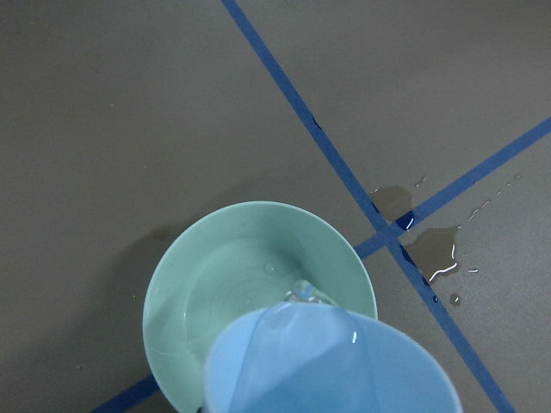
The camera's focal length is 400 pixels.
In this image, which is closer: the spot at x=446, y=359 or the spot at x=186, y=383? The closer one is the spot at x=186, y=383.
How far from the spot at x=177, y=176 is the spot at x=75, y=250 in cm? About 7.7 centimeters.
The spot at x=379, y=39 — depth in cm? Around 32.0 centimeters.
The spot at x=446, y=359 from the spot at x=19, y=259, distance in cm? Somewhere around 27.1 centimeters.
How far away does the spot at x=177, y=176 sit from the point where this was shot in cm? It's 26.4 centimeters away.
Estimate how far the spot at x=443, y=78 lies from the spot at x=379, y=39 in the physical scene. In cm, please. About 6.1 centimeters.
